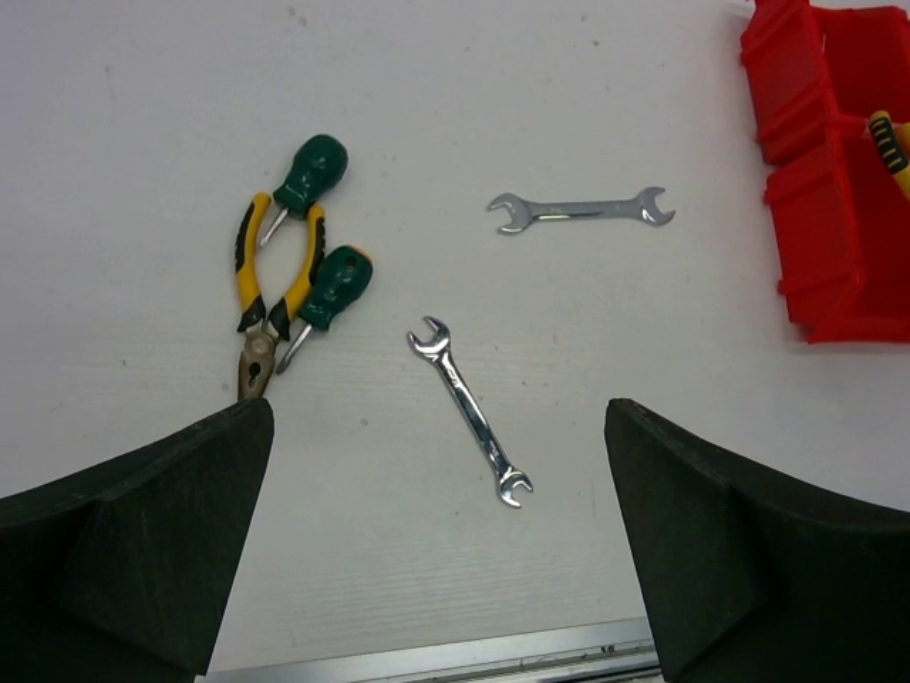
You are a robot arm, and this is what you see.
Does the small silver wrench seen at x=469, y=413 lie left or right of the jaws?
right
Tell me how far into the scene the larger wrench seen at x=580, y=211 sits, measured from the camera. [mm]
roughly 456 mm
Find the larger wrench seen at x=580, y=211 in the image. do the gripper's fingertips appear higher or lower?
lower
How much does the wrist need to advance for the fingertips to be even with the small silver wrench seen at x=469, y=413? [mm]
roughly 133 mm
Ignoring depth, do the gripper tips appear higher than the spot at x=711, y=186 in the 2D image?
no
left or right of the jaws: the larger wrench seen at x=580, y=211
right
